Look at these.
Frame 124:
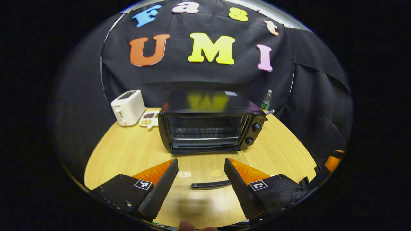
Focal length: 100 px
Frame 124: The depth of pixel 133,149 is 316 mm.
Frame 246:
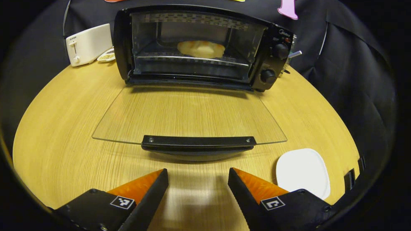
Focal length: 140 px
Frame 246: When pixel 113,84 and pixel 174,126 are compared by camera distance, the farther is pixel 113,84.
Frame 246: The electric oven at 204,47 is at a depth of 218 mm.
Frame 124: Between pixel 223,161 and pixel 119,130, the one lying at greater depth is pixel 119,130.
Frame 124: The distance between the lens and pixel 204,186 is 227 mm.
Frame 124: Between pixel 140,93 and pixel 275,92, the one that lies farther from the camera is pixel 275,92.
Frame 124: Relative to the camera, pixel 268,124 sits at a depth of 535 mm.
